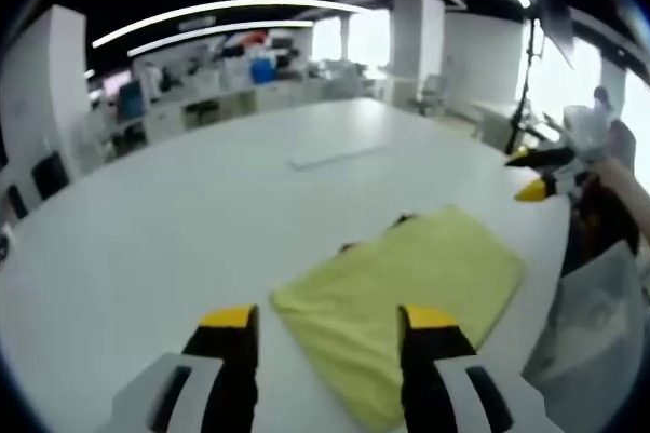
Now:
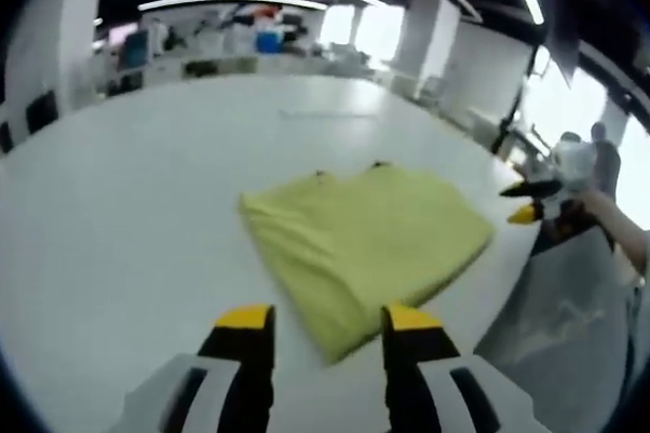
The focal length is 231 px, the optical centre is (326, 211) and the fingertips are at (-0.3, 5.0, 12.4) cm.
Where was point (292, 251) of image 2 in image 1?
[335, 353]
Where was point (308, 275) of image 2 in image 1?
[352, 376]
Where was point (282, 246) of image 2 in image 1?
[326, 350]
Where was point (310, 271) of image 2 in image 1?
[353, 371]
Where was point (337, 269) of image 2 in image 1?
[377, 362]
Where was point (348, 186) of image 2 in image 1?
[375, 251]
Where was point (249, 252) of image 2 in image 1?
[294, 356]
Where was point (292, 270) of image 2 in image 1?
[337, 372]
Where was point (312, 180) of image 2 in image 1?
[339, 257]
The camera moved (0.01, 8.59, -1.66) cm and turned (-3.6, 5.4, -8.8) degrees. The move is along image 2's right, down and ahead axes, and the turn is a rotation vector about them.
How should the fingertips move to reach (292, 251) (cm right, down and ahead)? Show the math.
Same point in image 1: (335, 353)
Lens distortion: too large to triangulate
Depth: about 22.1 cm
Right of the camera = (x - centre x) * depth / focal length = (292 - 326) * 22.1 / 231 = -3.3 cm
Down from the camera = (y - centre y) * depth / focal length = (251 - 211) * 22.1 / 231 = 3.8 cm
From the fingertips = (right, down, depth) - fingertips = (-3.3, 3.8, 22.1) - (-0.3, 5.0, 12.4) = (-3.0, -1.2, 9.7) cm
If I closed now, would that point be between the fingertips? no
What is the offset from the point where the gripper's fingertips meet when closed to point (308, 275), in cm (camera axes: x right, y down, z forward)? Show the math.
Same point in image 1: (352, 376)
Lens distortion: too large to triangulate
Depth: about 20.6 cm
Right of the camera: about -1.7 cm
Down from the camera: about 5.9 cm
From the fingertips = (right, down, depth) - fingertips = (-1.7, 5.9, 20.6) - (-0.3, 5.0, 12.4) = (-1.4, 0.9, 8.2) cm
If I closed now, would that point be between the fingertips? no
